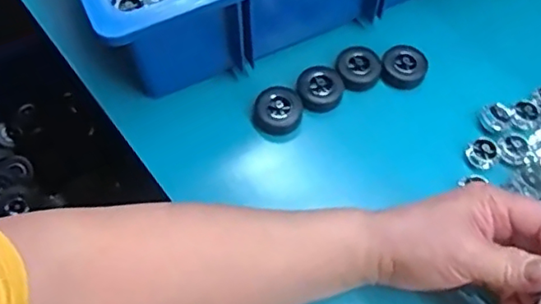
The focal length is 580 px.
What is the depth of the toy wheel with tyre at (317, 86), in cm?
46.7
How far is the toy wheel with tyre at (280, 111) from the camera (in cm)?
45.2
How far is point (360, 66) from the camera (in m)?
0.473
